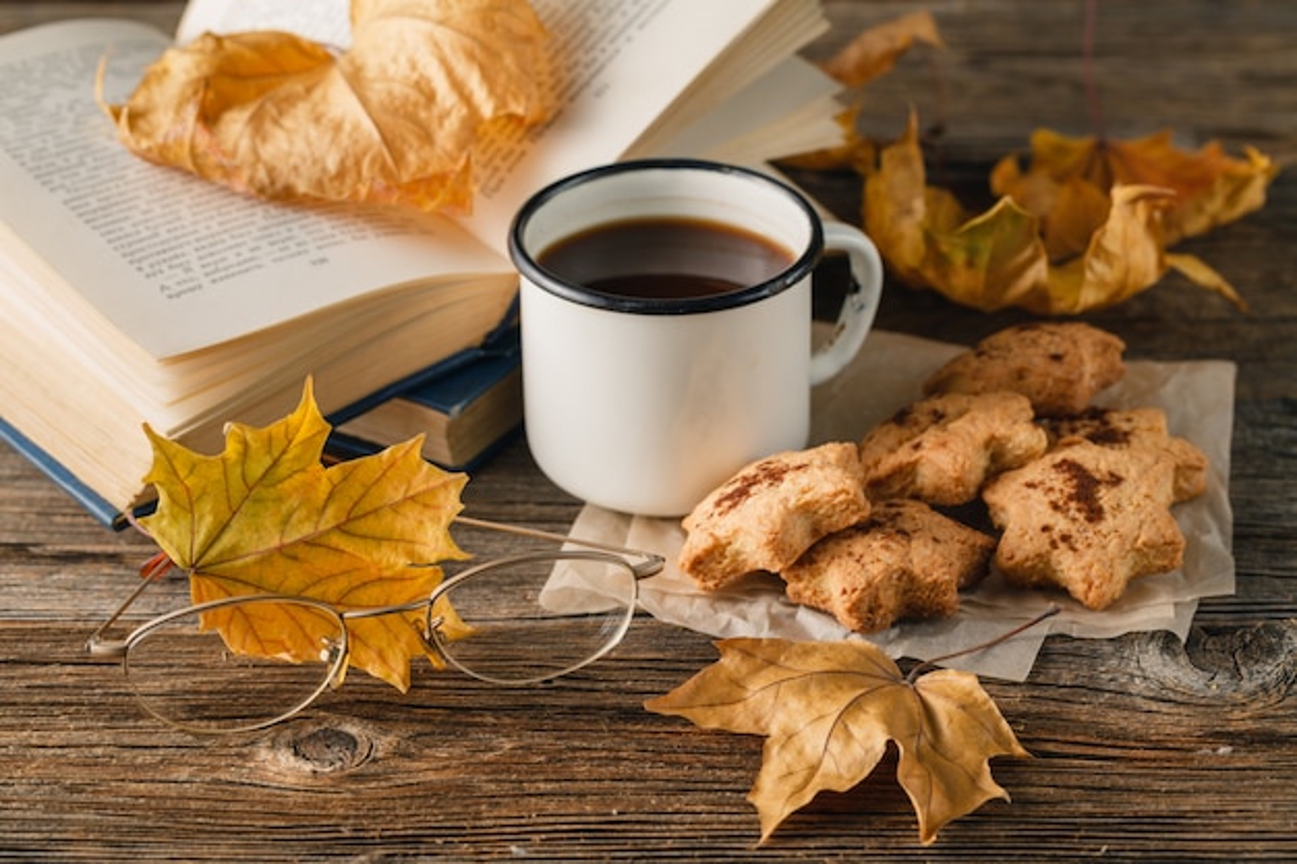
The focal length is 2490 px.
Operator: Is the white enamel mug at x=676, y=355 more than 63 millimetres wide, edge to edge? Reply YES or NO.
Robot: YES.
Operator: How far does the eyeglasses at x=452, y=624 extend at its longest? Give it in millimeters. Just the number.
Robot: 144
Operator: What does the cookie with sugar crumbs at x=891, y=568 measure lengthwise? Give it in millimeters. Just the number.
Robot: 52
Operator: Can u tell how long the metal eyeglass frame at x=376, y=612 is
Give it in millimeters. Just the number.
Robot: 142
